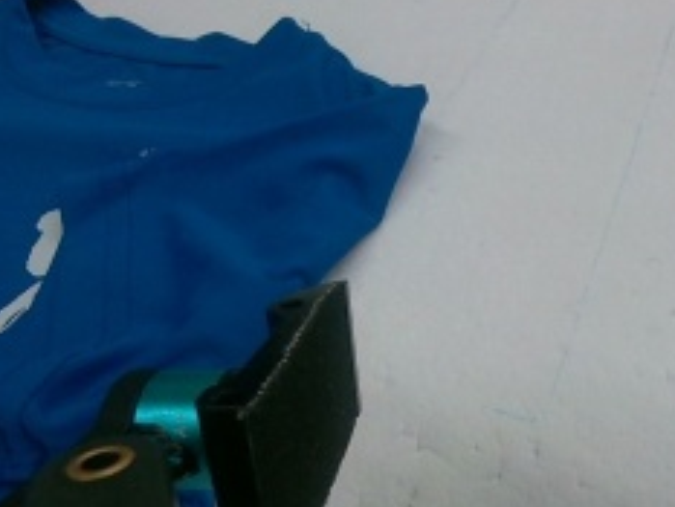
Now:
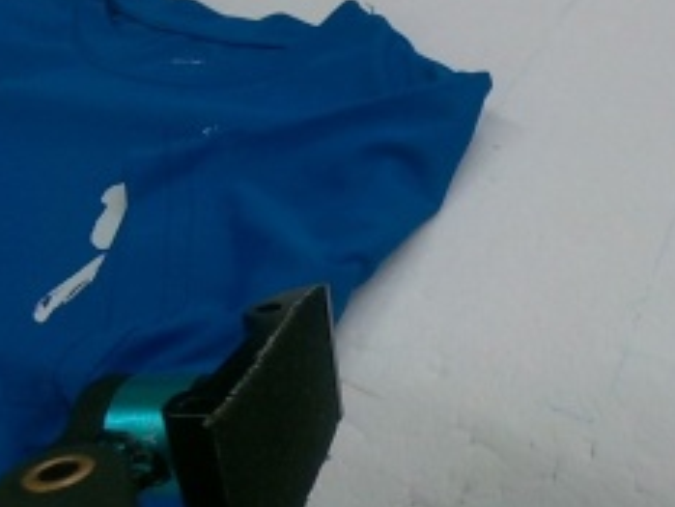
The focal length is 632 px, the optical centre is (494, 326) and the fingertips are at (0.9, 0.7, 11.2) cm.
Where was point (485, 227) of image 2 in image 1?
[426, 237]
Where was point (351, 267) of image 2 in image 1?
[294, 283]
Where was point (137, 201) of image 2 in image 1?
[74, 226]
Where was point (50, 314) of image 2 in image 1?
out of view
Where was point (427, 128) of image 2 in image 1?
[365, 143]
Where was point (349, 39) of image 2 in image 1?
[286, 56]
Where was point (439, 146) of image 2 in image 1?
[378, 160]
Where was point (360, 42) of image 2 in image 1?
[297, 58]
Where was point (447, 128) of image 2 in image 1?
[385, 142]
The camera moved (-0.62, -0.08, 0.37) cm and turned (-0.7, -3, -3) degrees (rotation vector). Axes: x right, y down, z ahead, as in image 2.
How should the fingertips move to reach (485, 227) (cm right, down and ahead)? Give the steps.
Same point in image 1: (426, 237)
Lens distortion: small
With the camera's turn undone = (426, 237) rotated by (0.7, 3, 3) degrees = (464, 227)
Shift in x = 464 - 485 = -21 px
Pixels from centre = 464 - 494 = -30 px
Depth = (focal length * move right - pixels from centre * move ahead) / shift = (632 * (-0.62) - (-30) * 0.37) / (-21) = (-391.84 - (-11.1)) / (-21) = -380.74 / (-21) = 18.1 cm
Right of the camera = (x - centre x) * depth / focal length = (485 - 494) * 18.1 / 632 = -0.3 cm
Down from the camera = (y - centre y) * depth / focal length = (227 - 326) * 18.1 / 632 = -2.8 cm
Offset = (right, down, depth) - fingertips = (-0.3, -2.8, 18.1) - (0.9, 0.7, 11.2) = (-1.2, -3.5, 6.9) cm
Between the fingers? no
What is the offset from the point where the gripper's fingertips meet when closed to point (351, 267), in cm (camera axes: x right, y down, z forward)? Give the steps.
Same point in image 1: (294, 283)
Lens distortion: small
With the camera's turn undone = (294, 283) rotated by (0.7, 3, 3) degrees = (332, 267)
Shift in x = 332 - 351 = -19 px
Pixels from centre = 332 - 494 = -162 px
Depth = (focal length * move right - pixels from centre * move ahead) / shift = (632 * (-0.62) - (-162) * 0.37) / (-19) = (-391.84 - (-59.94)) / (-19) = -331.9 / (-19) = 17.5 cm
Right of the camera = (x - centre x) * depth / focal length = (351 - 494) * 17.5 / 632 = -4.0 cm
Down from the camera = (y - centre y) * depth / focal length = (267 - 326) * 17.5 / 632 = -1.6 cm
Offset = (right, down, depth) - fingertips = (-4.0, -1.6, 17.5) - (0.9, 0.7, 11.2) = (-4.9, -2.3, 6.3) cm
Between the fingers? no
